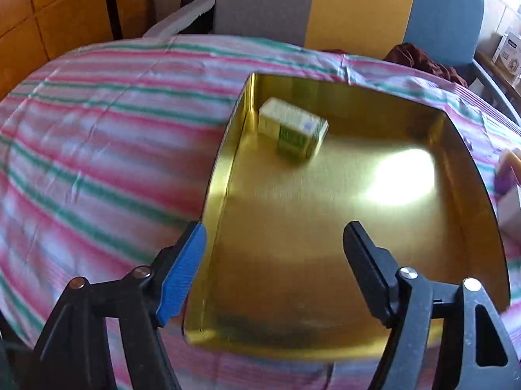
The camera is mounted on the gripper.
Tell me how wide the small green-and-cream box is.
About 7.4 cm, judging by the image.
distance from the gold tray at (468, 161) to the small green-and-cream box at (293, 131)?
Close to 21.6 cm.
